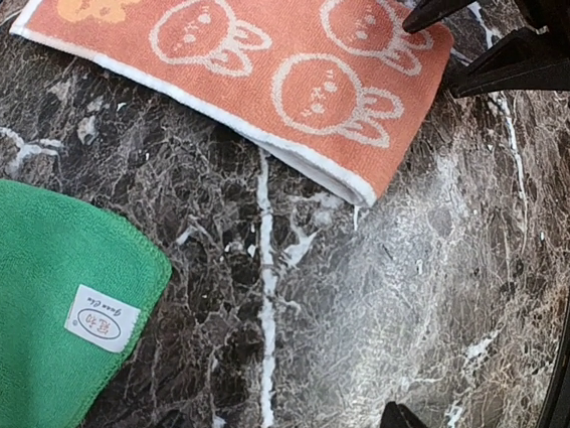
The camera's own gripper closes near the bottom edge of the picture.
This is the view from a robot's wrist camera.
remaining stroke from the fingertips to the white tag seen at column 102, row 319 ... 6 centimetres
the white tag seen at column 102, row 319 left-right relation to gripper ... left
